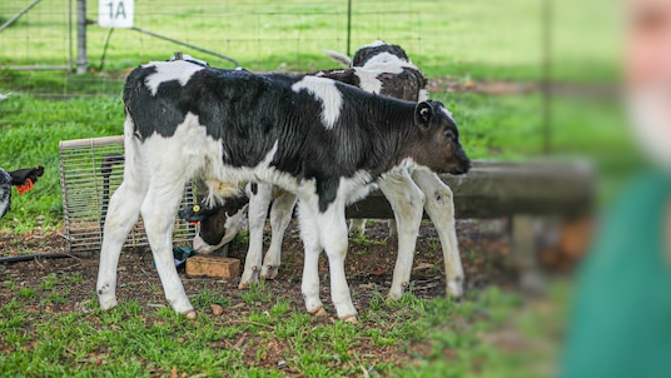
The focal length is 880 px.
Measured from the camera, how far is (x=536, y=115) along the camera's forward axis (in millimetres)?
2418

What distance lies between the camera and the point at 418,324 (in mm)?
7830

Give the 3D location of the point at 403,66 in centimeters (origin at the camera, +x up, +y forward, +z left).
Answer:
(151, 1082, -84)

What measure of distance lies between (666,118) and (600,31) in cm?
34

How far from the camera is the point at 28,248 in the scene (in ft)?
34.9

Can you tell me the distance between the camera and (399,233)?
8.93 metres

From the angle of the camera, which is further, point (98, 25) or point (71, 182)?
point (71, 182)

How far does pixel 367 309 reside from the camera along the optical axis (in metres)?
8.75

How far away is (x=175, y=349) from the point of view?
7.64m

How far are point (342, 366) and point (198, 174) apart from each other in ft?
8.36

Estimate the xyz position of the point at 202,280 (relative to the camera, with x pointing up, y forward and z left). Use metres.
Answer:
(-1.03, 9.94, 1.50)

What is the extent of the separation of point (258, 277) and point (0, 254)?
3.14m

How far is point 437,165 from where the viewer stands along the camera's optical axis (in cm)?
846

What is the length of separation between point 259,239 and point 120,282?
158 centimetres

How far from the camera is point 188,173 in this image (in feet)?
28.0

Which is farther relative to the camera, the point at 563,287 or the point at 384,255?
the point at 384,255

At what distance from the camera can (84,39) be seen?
9.55 metres

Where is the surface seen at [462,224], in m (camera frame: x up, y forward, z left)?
(-0.30, 7.36, -1.06)

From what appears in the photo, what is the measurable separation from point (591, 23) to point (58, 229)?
10.2 m

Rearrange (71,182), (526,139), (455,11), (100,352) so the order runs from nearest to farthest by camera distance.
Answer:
(526,139)
(455,11)
(100,352)
(71,182)

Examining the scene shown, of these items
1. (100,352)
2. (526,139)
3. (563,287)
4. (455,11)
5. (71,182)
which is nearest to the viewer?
(563,287)

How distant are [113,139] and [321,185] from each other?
300 cm

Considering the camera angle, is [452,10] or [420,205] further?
[420,205]
